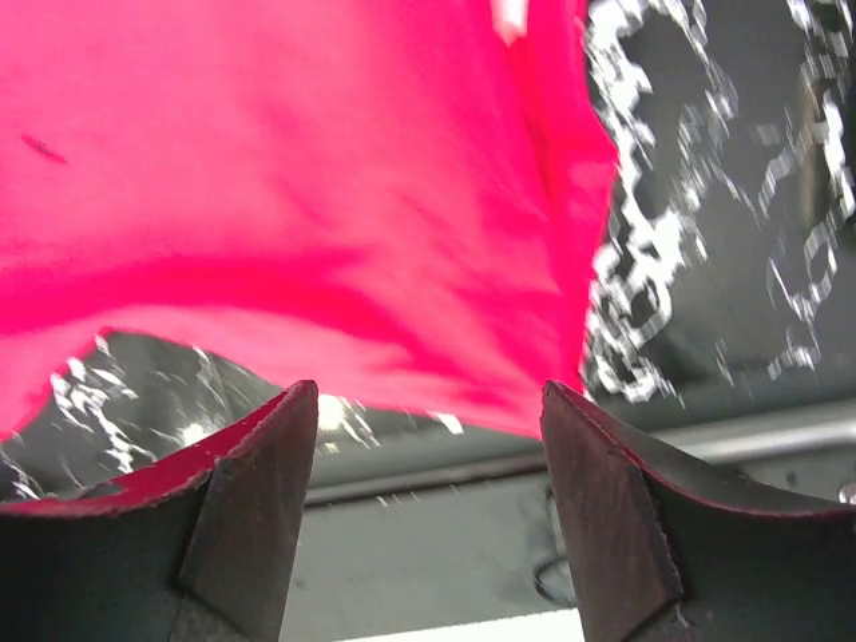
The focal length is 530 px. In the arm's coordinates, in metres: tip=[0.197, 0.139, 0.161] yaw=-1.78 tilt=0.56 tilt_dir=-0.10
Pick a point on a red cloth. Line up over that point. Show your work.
Red cloth: at (301, 190)
Where the gripper would land: (447, 280)
Error right in the image ≈ -0.079 m
Error up in the image ≈ 0.048 m
Image right, in the arm's axes = (cos(yaw), sin(yaw)) = (cos(-1.78), sin(-1.78)) = (-0.208, -0.978)
Image up, in the arm's axes = (-sin(yaw), cos(yaw)) = (0.978, -0.208)
Move = error right * image right + error up * image up = -0.079 * (-0.208, -0.978) + 0.048 * (0.978, -0.208) = (0.063, 0.067) m
New position = tip + move = (0.197, 0.139) + (0.063, 0.067) = (0.260, 0.206) m
Length of the move = sqrt(0.063^2 + 0.067^2) = 0.092 m
Lined up to begin with (within 0.02 m)? 0.092 >= 0.02, so no
